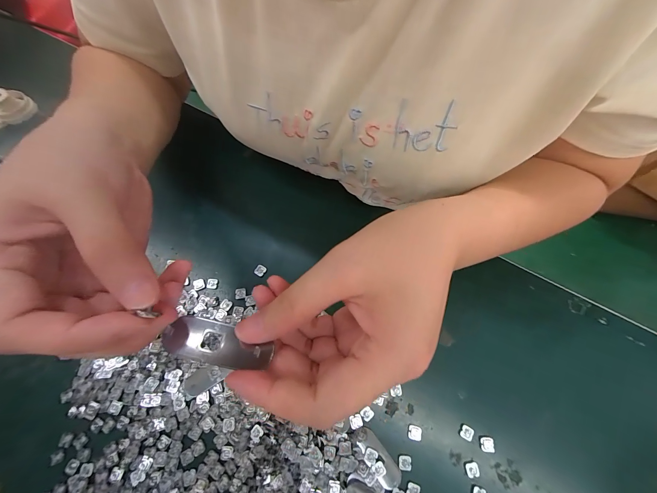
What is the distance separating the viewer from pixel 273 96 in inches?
8.14

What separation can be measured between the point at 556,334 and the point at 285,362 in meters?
0.280

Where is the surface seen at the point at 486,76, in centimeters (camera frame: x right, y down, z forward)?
(8.8, -9.5, 15.7)

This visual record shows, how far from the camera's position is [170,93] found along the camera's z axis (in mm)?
278

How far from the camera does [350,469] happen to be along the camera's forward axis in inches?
9.16

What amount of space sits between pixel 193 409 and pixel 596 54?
36.2 cm

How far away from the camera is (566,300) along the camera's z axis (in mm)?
279

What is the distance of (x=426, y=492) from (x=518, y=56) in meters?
0.309

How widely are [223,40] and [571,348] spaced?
390 mm

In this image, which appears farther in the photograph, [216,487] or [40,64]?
[40,64]

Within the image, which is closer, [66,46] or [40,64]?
[40,64]

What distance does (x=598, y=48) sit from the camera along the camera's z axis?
0.140 m

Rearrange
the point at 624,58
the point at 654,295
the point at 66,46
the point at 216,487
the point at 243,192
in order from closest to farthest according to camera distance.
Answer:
the point at 624,58 < the point at 216,487 < the point at 243,192 < the point at 66,46 < the point at 654,295

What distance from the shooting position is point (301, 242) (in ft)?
1.041

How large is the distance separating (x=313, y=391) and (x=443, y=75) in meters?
0.180

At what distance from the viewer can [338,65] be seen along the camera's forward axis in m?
0.178

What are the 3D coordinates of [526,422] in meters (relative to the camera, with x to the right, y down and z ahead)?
(0.175, 0.155, 0.250)

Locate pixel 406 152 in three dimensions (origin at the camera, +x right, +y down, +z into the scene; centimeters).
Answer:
(5.5, -6.5, 19.8)

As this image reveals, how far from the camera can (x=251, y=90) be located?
206 millimetres

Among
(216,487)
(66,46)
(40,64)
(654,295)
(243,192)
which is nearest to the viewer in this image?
(216,487)

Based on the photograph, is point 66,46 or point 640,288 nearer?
point 66,46

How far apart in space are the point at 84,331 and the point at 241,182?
0.807 ft

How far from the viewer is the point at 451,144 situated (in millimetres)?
187
